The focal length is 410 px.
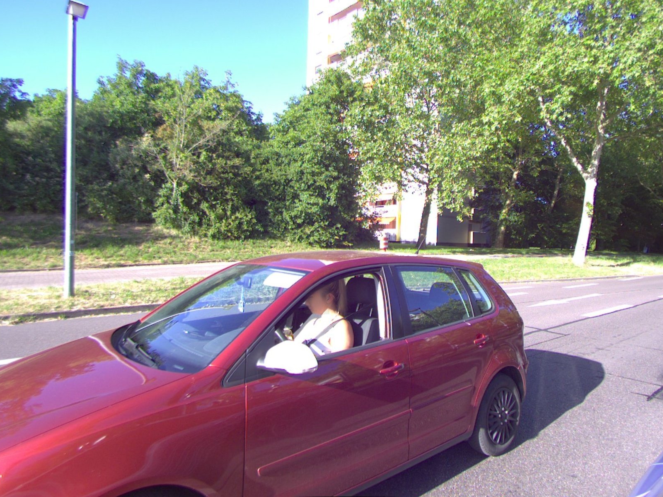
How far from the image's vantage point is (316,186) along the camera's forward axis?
22793 mm

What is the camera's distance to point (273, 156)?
75.5 ft

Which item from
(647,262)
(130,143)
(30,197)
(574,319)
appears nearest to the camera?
(574,319)

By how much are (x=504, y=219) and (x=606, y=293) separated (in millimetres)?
23236

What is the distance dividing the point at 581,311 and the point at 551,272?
9.36 m

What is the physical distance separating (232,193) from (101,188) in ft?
18.9

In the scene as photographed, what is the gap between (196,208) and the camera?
2014cm

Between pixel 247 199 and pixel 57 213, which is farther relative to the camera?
pixel 247 199

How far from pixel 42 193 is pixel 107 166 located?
10.7 feet

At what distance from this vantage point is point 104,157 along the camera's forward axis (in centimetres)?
2044

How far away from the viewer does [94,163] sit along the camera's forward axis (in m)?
19.6

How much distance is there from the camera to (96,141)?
69.7 feet

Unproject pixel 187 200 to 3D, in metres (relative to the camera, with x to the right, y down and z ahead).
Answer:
(-6.95, -2.24, 20.19)

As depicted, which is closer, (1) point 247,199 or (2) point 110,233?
(2) point 110,233

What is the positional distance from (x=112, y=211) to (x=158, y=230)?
6.86 feet

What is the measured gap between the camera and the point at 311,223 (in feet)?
73.8

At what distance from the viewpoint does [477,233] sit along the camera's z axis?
1936 inches

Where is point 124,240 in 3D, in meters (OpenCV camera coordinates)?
(-8.73, -0.36, 17.72)

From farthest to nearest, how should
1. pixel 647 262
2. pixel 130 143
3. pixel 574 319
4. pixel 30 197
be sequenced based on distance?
pixel 647 262, pixel 130 143, pixel 30 197, pixel 574 319

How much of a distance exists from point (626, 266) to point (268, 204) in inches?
802

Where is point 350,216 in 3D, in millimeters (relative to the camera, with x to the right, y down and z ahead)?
(1125, -1772, 23811)

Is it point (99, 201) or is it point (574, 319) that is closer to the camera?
point (574, 319)

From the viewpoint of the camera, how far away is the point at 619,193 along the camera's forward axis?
41937mm
